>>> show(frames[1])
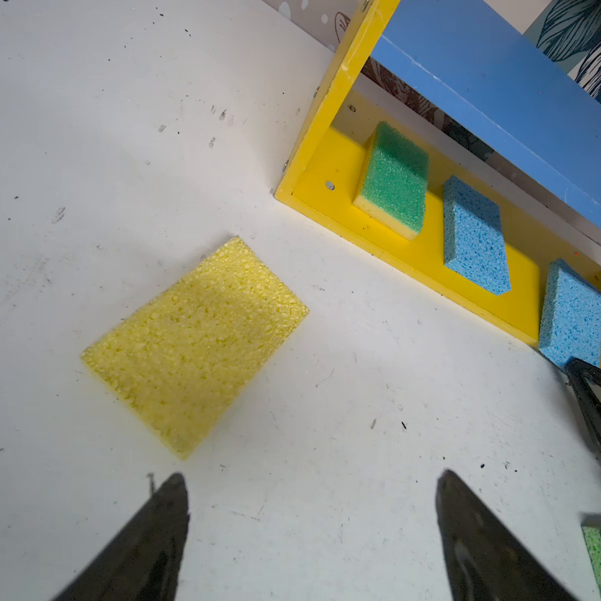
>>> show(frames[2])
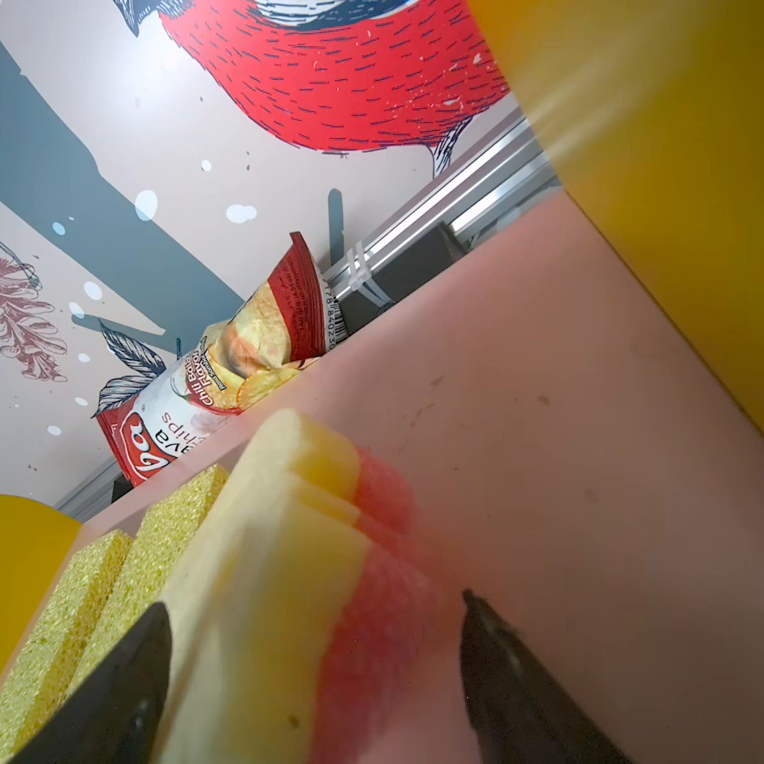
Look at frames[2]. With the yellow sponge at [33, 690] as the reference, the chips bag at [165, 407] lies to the right in the picture.
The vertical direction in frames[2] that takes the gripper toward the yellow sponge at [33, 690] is down.
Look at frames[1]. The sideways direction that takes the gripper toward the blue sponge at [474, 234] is right.
